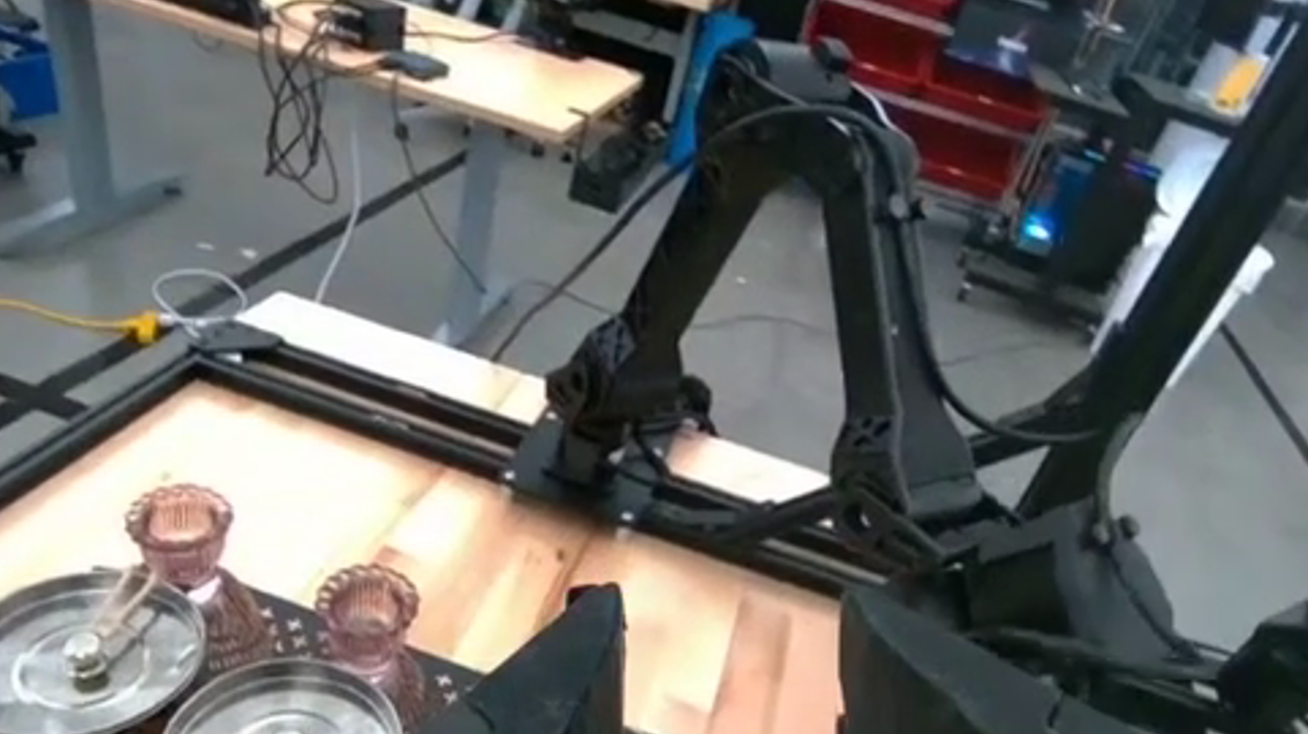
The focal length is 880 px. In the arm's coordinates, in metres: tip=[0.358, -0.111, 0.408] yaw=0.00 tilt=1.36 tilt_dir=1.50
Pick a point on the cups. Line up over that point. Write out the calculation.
Cups: at (183, 539)
Spot straight below the gripper: below the image
Gap right in the image ≈ -0.150 m
Gap up in the image ≈ 0.190 m
Image right, in the arm's axes = (cos(yaw), sin(yaw)) = (cos(0.00), sin(0.00)) = (1.000, 0.000)
Image up, in the arm's axes = (-sin(yaw), cos(yaw)) = (0.000, 1.000)
Move = gap right * image right + gap up * image up = -0.150 * (1.000, 0.000) + 0.190 * (0.000, 1.000) = (-0.150, 0.190) m
Target = tip + move = (0.358, -0.111) + (-0.150, 0.190) = (0.208, 0.079) m
Distance to move = sqrt((-0.150)^2 + 0.190^2) = 0.242 m
Lined up before moving (within 0.02 m)? 0.242 >= 0.02, so no
